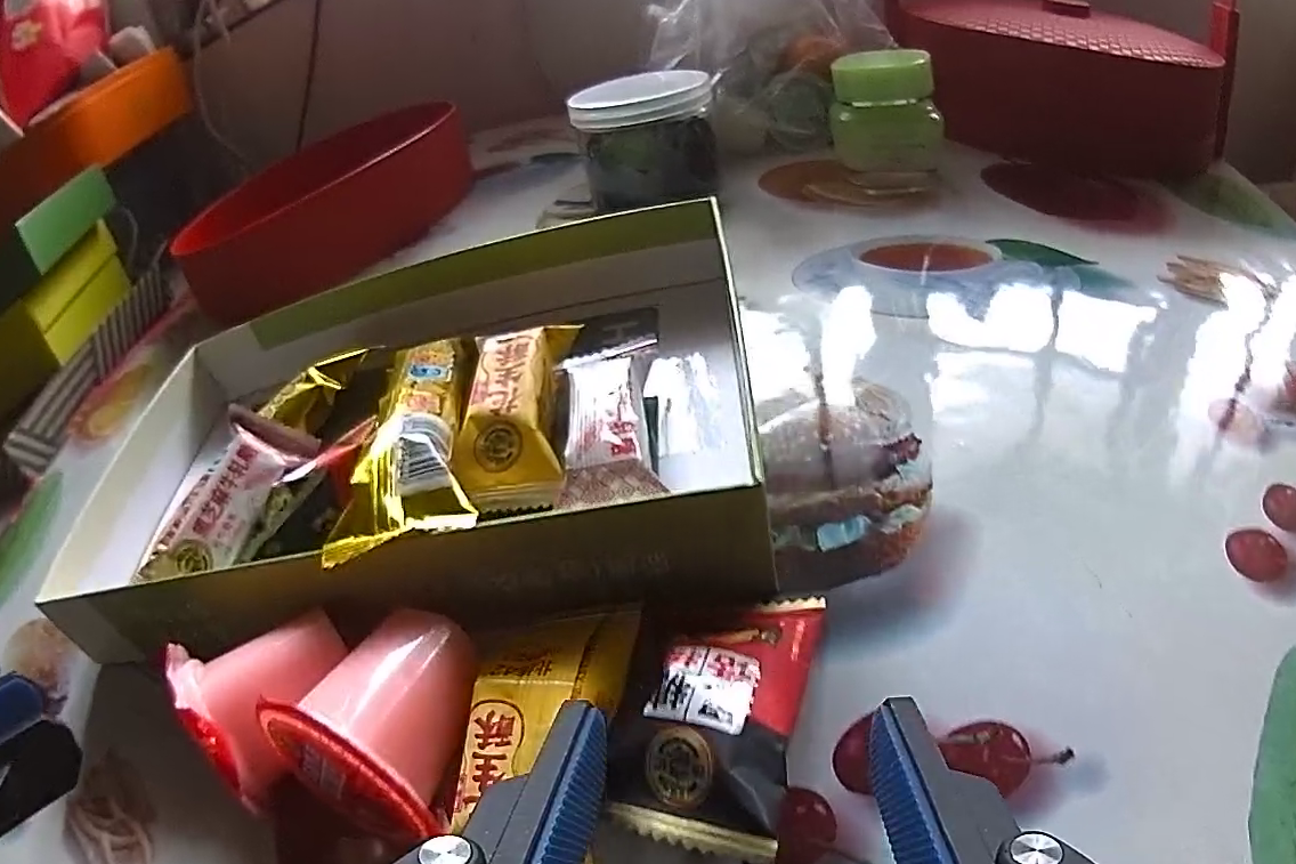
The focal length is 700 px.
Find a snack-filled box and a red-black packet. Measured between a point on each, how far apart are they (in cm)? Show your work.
Snack-filled box: at (693, 538), depth: about 14.4 cm
Red-black packet: at (719, 683), depth: about 12.9 cm
Difference in the image plane: about 2.8 cm
Depth difference = 14.4 - 12.9 = 1.5 cm
Total distance = sqrt(difference in the image plane^2 + depth difference^2) = sqrt(2.8^2 + 1.5^2) = 3.2 cm
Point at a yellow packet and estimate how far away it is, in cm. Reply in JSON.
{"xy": [541, 667], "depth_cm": 13.7}
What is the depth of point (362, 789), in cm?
11.3
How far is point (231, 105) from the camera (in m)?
0.45
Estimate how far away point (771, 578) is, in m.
0.16
